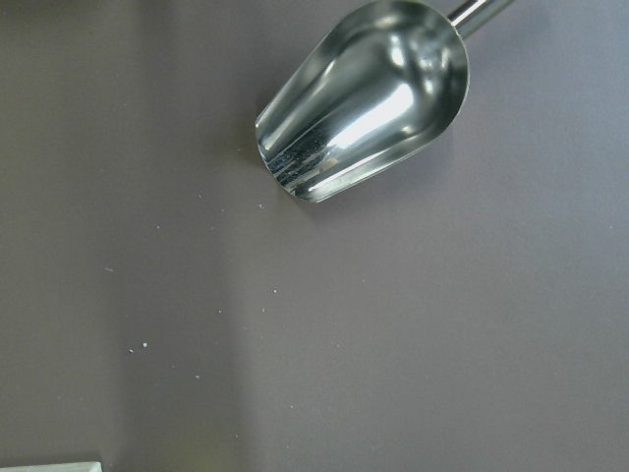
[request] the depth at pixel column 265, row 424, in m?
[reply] 0.33 m
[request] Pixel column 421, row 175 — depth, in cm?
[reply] 33 cm
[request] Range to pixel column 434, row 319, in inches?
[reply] 13 in
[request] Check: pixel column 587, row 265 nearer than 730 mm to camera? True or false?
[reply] True
